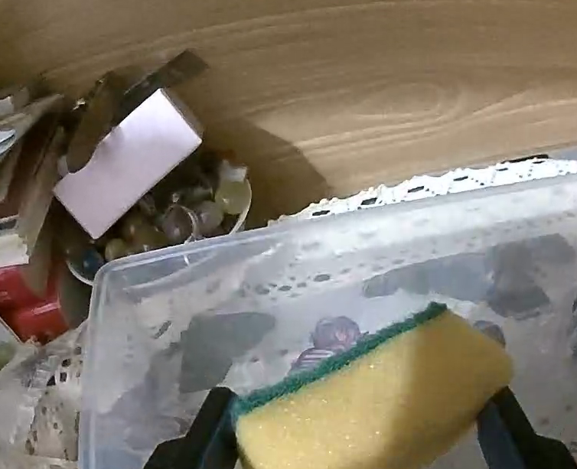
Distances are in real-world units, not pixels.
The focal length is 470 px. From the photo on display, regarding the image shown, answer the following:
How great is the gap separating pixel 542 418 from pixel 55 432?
20.6 cm

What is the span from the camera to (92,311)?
0.151m

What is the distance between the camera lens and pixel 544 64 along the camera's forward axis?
0.305m

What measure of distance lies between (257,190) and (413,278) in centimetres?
13.3

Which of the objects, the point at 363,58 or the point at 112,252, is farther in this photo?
the point at 363,58

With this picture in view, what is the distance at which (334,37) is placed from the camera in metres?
0.271

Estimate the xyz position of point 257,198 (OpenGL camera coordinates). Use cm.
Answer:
(-2.2, 2.5, -32.7)

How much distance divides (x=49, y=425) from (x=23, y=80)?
0.193m

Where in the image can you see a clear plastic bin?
[149,272]

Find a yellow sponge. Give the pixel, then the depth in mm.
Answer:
(370, 409), 94 mm

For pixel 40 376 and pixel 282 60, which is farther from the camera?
pixel 282 60

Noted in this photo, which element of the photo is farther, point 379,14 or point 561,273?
point 379,14

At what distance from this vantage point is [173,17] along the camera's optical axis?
0.243 metres

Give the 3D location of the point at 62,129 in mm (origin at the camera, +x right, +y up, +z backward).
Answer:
(-115, 54, -215)

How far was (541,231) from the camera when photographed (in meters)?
0.248

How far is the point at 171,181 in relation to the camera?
24.2 cm

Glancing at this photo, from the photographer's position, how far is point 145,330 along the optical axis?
0.206 meters

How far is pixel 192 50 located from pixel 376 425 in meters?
0.235

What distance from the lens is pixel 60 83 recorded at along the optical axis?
24.7 centimetres
